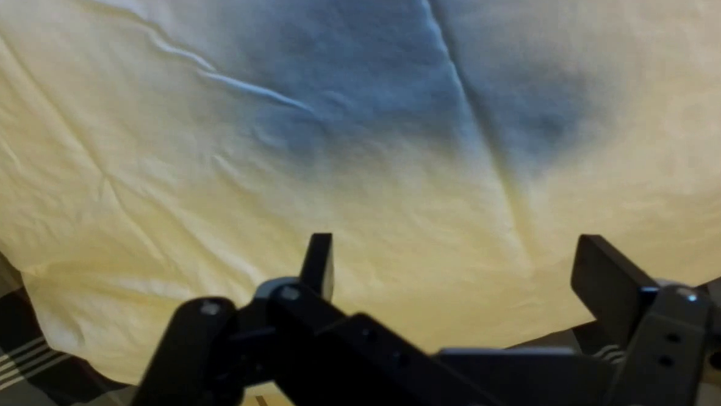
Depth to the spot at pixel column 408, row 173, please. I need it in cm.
23.8 cm
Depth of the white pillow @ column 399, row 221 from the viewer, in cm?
25.2 cm
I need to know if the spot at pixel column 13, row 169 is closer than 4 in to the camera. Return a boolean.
false
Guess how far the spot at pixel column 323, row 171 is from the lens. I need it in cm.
23.6 cm
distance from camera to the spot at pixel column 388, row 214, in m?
0.250 m
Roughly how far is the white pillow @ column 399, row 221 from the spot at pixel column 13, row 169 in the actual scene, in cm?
20.8 cm
